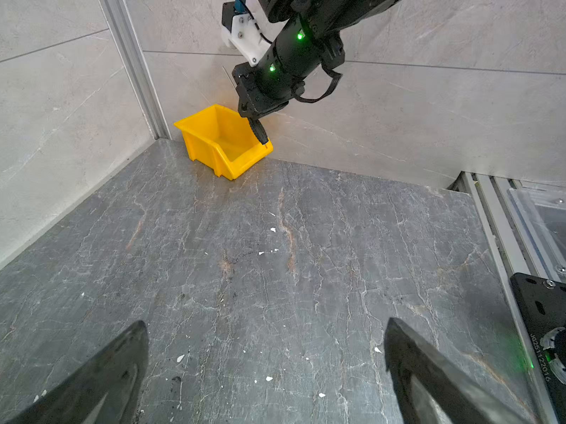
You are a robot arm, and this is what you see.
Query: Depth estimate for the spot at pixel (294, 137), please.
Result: 55.8 cm.
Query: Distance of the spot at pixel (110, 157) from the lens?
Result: 54.6 cm.
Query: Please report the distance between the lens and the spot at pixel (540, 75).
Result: 39.3 cm.
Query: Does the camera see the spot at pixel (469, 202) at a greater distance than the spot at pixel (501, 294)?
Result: Yes.
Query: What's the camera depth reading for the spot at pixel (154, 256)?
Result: 37.0 cm.
